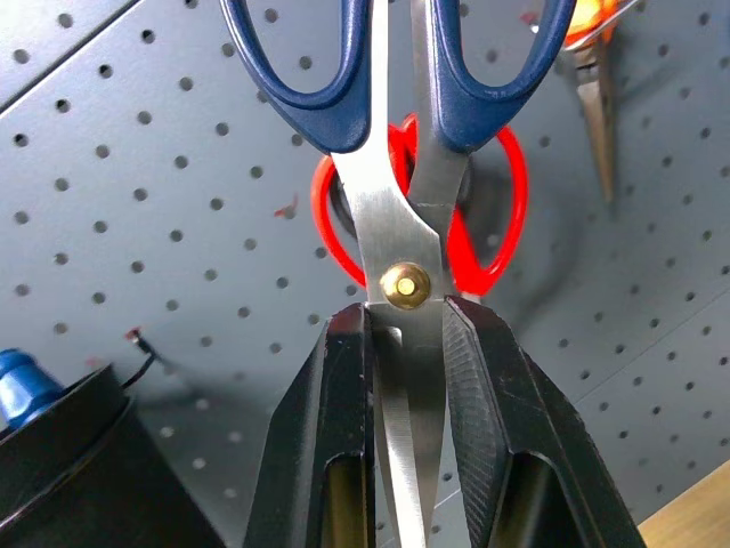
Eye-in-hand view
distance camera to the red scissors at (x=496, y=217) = 23 cm
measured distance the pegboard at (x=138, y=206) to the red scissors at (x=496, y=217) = 18 cm
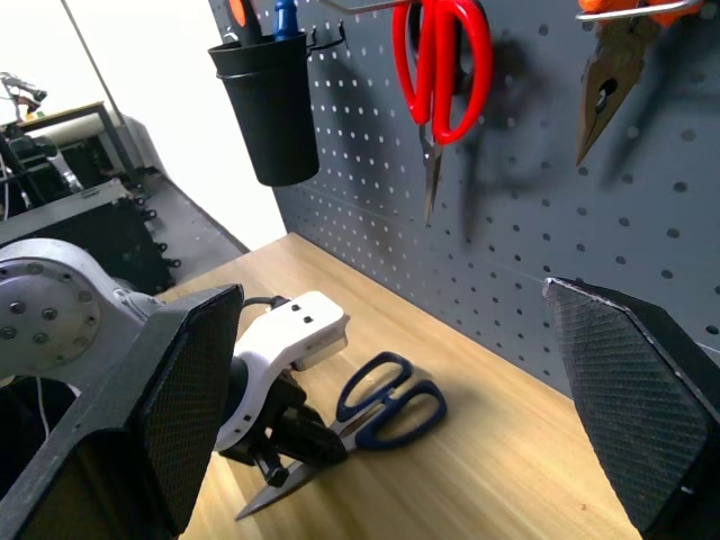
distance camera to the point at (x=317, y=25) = 39 cm
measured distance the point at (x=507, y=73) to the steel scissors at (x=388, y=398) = 26 cm
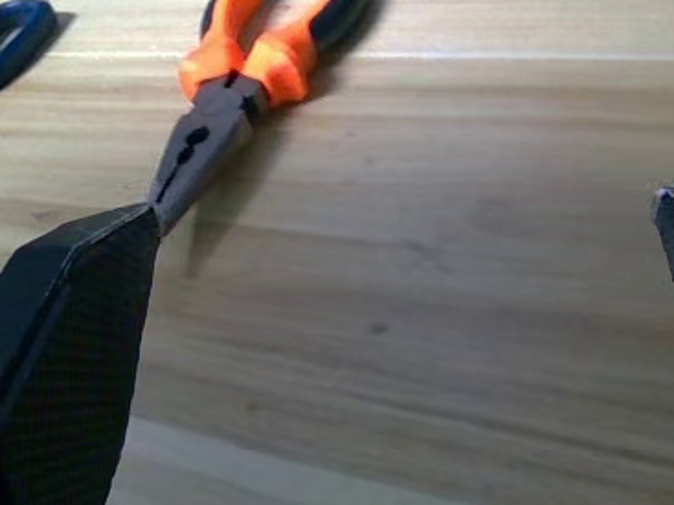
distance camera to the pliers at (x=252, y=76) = 23 cm
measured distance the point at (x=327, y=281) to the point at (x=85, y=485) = 11 cm
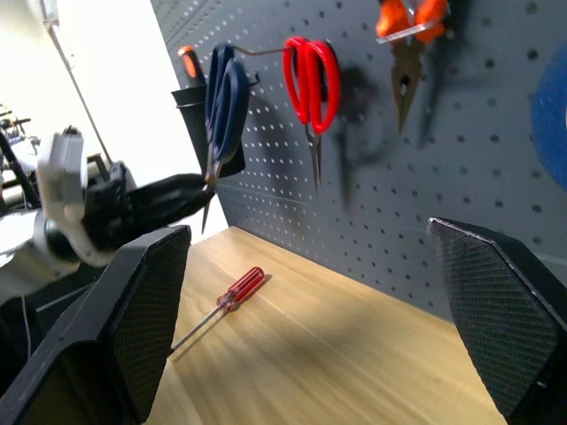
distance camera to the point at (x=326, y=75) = 31 cm
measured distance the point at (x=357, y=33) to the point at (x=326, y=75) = 4 cm
